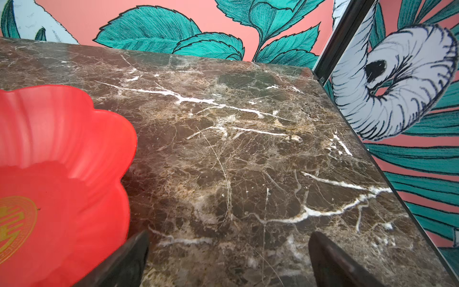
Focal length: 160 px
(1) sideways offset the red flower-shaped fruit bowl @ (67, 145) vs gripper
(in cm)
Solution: 16.5 cm to the left
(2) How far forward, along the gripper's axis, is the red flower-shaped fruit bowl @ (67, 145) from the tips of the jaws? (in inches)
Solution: 3.6 in
